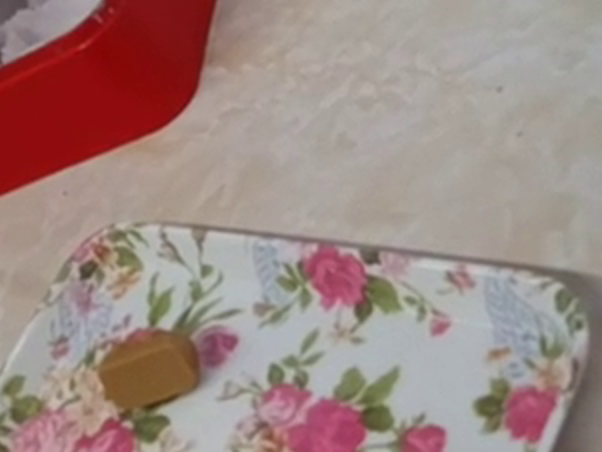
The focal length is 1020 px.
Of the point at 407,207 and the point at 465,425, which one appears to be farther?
the point at 407,207

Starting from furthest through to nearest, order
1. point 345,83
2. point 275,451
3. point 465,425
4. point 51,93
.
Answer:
point 51,93 > point 345,83 > point 275,451 > point 465,425

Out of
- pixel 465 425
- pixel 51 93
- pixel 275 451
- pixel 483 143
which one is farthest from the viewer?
pixel 51 93

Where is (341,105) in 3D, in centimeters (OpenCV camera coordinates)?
(1.5, -4.5, 38.2)

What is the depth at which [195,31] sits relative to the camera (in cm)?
45.3

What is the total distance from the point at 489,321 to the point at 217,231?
0.105 meters

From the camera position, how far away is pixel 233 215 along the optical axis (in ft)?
1.230

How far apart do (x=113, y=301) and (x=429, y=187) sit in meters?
0.127

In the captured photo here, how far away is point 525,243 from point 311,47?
0.155 metres

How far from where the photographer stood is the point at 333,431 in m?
0.285

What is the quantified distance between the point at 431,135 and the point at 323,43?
0.288 ft

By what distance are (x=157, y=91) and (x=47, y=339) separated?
119 mm

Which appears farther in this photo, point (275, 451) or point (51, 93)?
point (51, 93)

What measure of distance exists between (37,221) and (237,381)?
170 millimetres

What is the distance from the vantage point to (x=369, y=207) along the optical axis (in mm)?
339

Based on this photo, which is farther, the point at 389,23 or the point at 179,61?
the point at 179,61

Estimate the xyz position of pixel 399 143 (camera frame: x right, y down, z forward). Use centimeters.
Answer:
(3.4, -2.9, 35.2)

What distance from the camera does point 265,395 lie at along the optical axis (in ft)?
1.008

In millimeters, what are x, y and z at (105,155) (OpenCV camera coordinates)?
(-87, -32, 449)

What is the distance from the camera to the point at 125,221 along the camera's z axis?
40.8 centimetres

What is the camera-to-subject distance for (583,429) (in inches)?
9.83

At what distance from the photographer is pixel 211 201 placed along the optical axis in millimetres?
387

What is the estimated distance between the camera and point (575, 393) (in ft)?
0.787
